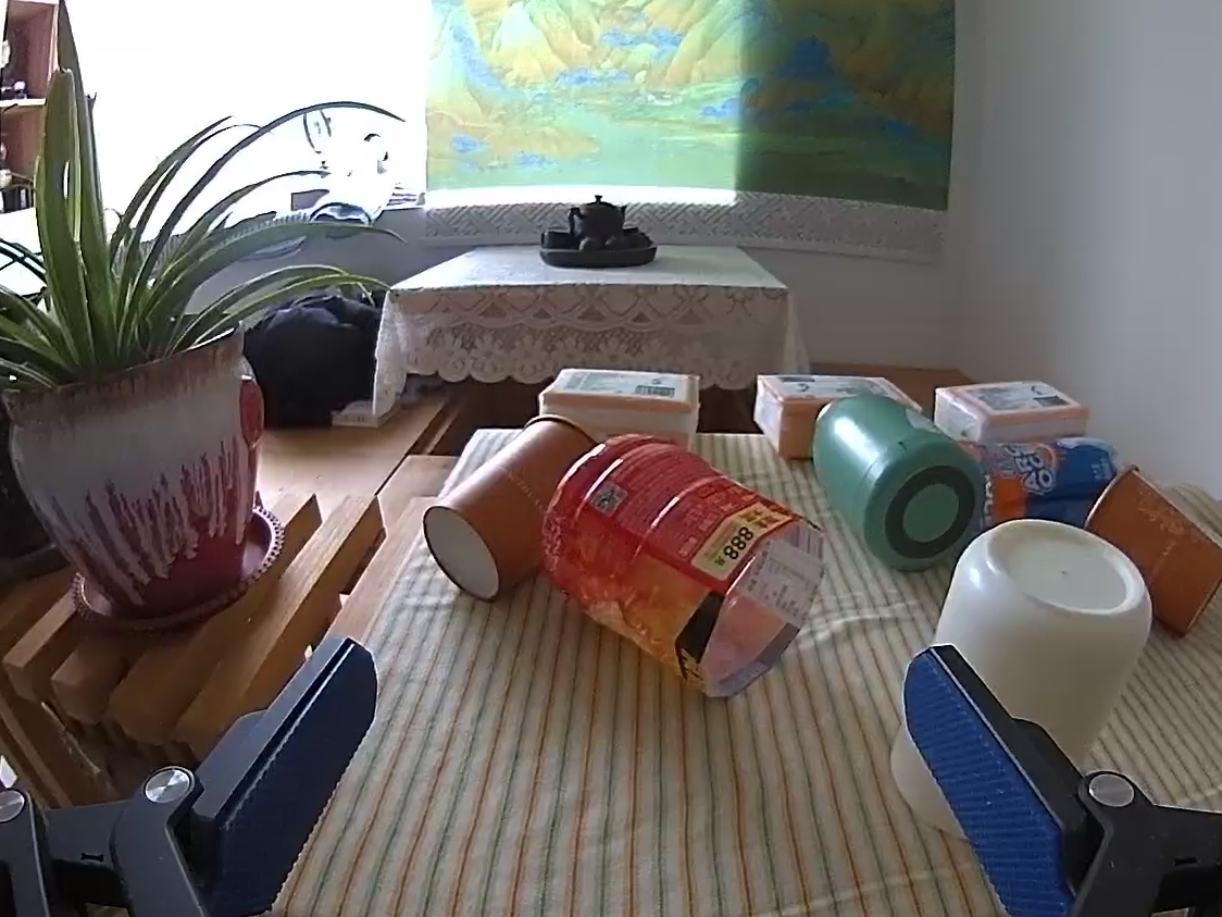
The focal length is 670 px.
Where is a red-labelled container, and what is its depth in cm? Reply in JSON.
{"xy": [683, 557], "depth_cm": 23.8}
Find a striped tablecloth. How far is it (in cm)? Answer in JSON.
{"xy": [596, 775], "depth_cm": 22.1}
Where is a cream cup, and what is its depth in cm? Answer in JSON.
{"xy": [1036, 633], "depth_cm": 15.9}
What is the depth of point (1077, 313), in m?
1.234
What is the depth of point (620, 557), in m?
0.252
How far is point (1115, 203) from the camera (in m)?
1.055
